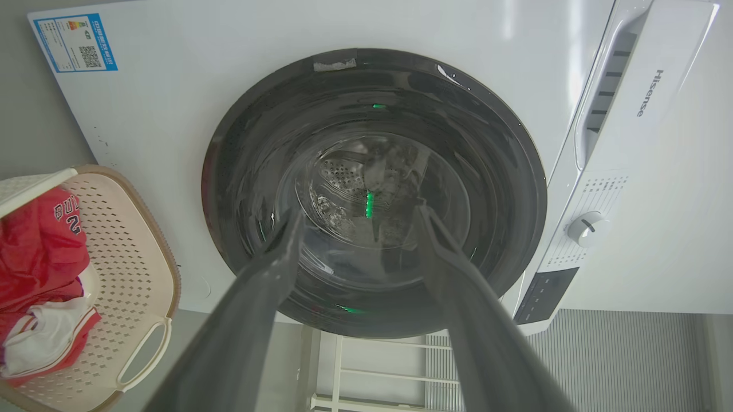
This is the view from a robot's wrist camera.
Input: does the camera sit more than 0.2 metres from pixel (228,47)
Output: yes
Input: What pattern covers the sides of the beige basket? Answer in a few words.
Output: Rows of small holes
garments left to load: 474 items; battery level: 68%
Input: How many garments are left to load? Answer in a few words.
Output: 474 items
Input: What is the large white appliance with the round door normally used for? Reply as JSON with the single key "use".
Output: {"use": "washing clothes"}
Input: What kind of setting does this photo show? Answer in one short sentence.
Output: It shows an indoor laundry area.
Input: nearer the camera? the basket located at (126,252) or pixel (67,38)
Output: pixel (67,38)
